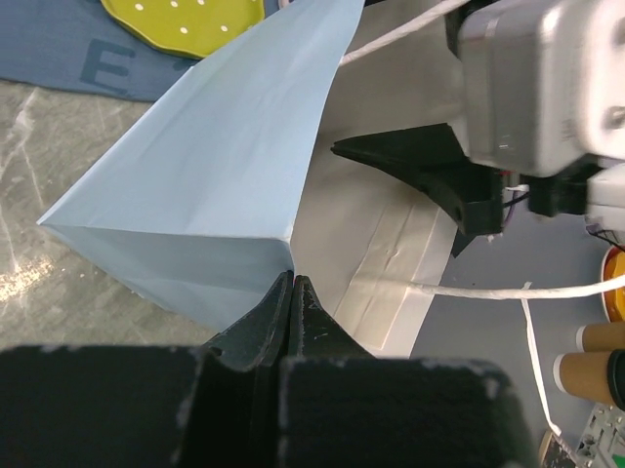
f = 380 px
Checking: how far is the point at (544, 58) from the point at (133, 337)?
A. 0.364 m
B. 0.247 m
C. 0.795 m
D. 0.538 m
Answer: A
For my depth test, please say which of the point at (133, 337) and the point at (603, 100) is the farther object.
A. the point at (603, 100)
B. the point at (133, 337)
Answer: B
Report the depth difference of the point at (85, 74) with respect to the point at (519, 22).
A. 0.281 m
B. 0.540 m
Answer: A
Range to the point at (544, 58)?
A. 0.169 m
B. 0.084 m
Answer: B
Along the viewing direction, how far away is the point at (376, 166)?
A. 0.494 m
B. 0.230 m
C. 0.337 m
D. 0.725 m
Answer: B
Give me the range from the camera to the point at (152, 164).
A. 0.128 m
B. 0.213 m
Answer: B
